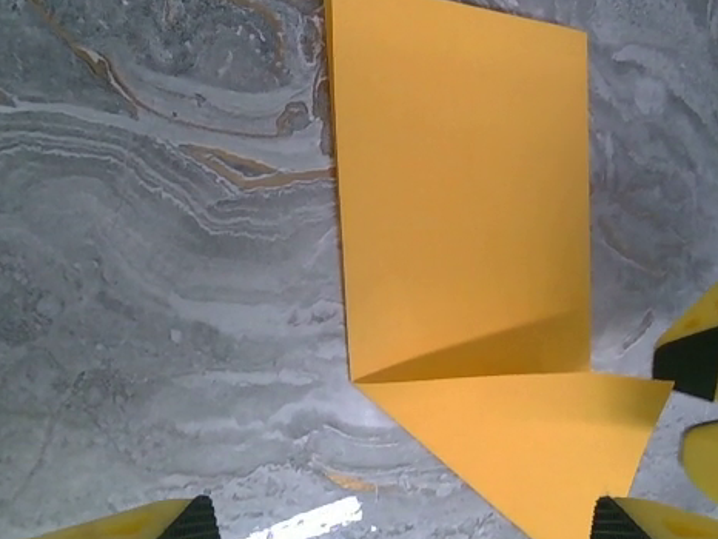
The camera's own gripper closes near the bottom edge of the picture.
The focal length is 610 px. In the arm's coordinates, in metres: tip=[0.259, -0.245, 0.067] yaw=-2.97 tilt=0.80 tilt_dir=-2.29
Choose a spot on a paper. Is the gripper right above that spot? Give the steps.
Paper: at (461, 99)
Going straight down, the gripper lands at: (249, 463)
Offset right in the image ≈ 0.060 m
Offset up in the image ≈ 0.094 m
Image right, in the arm's axes = (cos(yaw), sin(yaw)) = (cos(-2.97), sin(-2.97)) = (-0.985, -0.171)
Image up, in the arm's axes = (-sin(yaw), cos(yaw)) = (0.171, -0.985)
Move = offset right · image right + offset up · image up = 0.060 · (-0.985, -0.171) + 0.094 · (0.171, -0.985) = (-0.043, -0.103) m
New position = tip + move = (0.259, -0.245) + (-0.043, -0.103) = (0.216, -0.348) m
Length of the move = √((-0.043)² + (-0.103)²) = 0.112 m
Lined up (within 0.02 m)? 0.112 ≥ 0.02, so no
